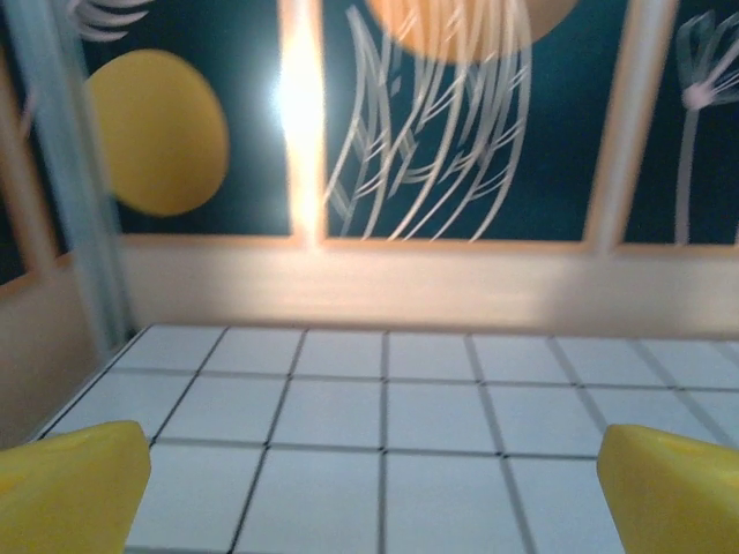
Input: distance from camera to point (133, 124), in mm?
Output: 510 mm
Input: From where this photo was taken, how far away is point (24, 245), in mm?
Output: 455 mm
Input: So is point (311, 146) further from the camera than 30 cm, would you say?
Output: yes
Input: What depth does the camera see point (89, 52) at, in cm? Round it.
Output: 48 cm
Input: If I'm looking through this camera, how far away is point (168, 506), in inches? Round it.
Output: 13 in
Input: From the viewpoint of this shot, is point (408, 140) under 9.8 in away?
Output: no
